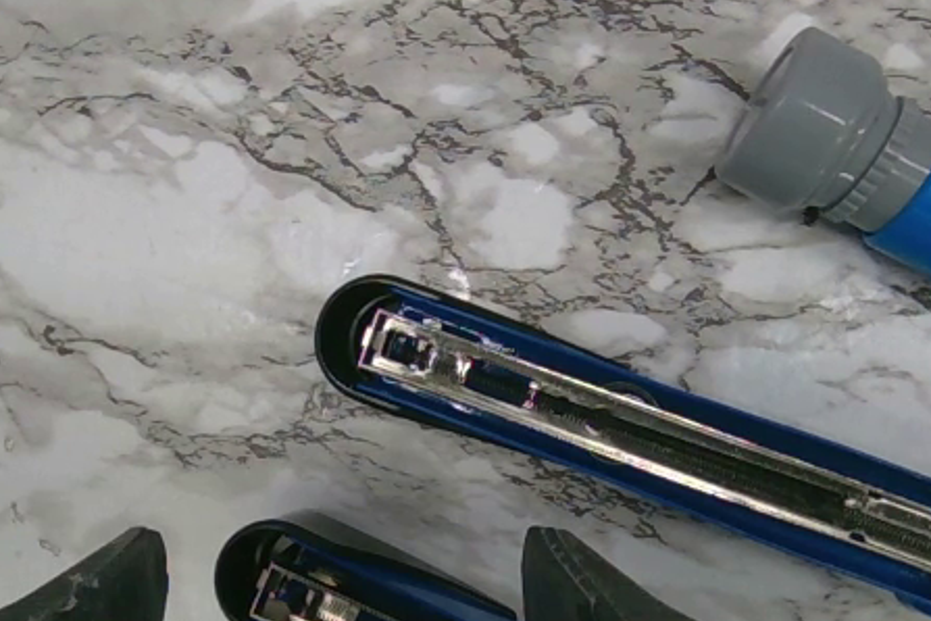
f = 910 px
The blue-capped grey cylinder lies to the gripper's right.
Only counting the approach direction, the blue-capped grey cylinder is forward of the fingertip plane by 6.6 cm.
